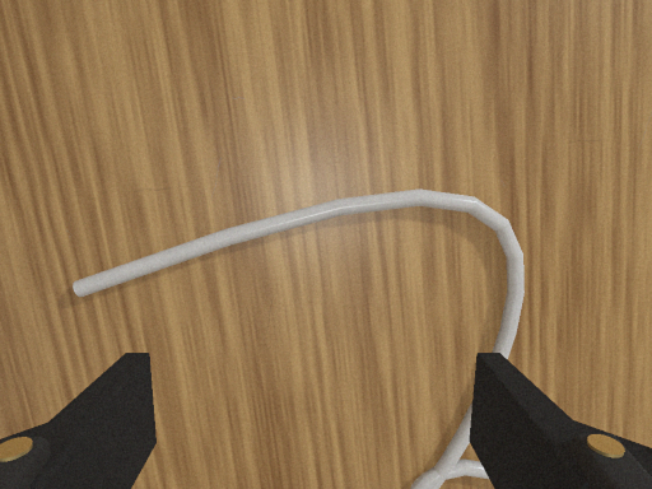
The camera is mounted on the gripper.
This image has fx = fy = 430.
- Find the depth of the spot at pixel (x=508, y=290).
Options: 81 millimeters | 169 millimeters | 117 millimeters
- 169 millimeters
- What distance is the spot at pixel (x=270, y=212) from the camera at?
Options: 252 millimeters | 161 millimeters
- 161 millimeters
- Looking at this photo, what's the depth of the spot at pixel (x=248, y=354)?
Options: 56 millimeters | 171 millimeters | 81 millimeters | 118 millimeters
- 171 millimeters
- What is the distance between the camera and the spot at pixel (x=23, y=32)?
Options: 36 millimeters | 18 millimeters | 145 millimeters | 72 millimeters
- 145 millimeters
